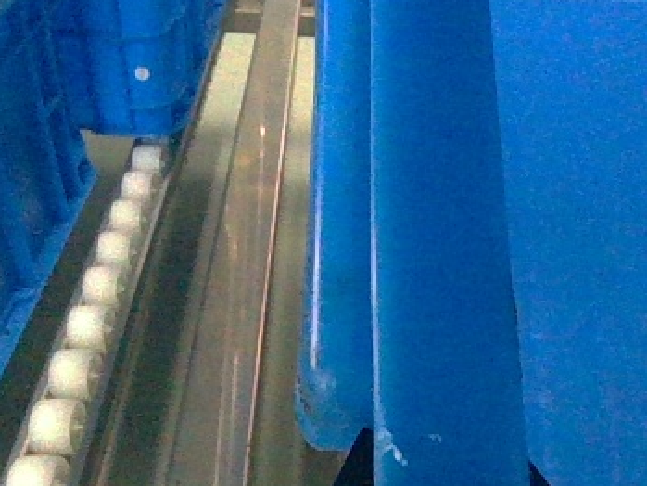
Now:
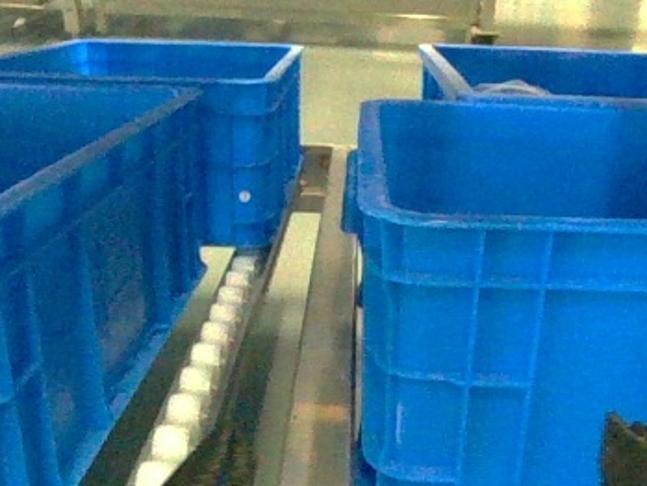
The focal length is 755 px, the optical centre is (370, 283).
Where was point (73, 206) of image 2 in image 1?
out of view
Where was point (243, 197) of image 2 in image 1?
[140, 75]
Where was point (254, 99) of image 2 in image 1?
out of view
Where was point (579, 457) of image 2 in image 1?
out of view
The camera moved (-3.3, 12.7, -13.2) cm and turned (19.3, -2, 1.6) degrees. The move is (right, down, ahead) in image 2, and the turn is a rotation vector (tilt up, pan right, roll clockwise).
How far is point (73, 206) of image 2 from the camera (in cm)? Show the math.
In image 1: out of view, so can't triangulate
Estimated depth ≈ 38.2 cm
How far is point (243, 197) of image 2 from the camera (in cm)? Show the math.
In image 1: (140, 75)
Lens distortion: small
Without the rotation = (140, 75) rotated by (-19.3, 2, -1.6) degrees = (174, 341)
Shift in y = 341 − 197 = 144 px
Pixels from centre = 341 − 283 = 58 px
Depth = (focal length × move down − pixels from centre × move ahead) / shift = (755 × 12.7 − 58 × (-13.2)) / 144 = (9588.5 − (-765.6)) / 144 = 10354.1 / 144 = 71.9 cm
